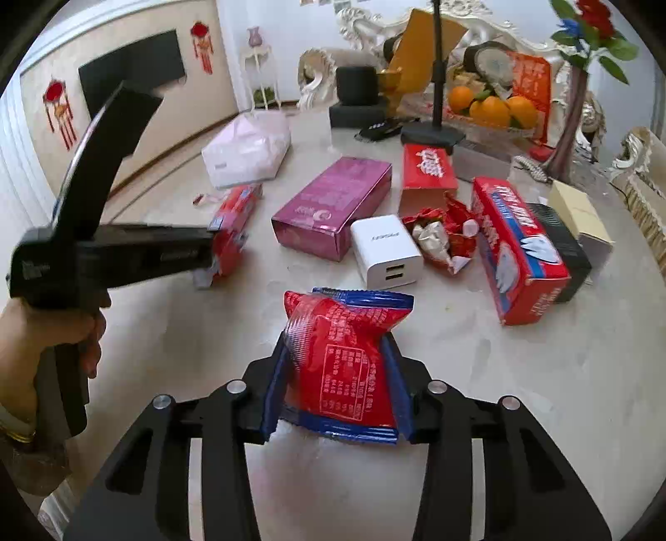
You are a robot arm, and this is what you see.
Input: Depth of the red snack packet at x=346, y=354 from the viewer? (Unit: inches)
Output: 4.1 in.
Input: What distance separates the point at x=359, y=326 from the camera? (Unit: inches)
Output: 4.3 in.
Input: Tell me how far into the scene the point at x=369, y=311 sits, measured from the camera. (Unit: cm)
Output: 11.3 cm.
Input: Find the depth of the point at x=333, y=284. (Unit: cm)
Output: 17.5 cm.
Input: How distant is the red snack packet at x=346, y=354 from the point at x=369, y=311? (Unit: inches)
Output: 0.9 in.
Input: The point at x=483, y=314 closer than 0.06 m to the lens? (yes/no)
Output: No.
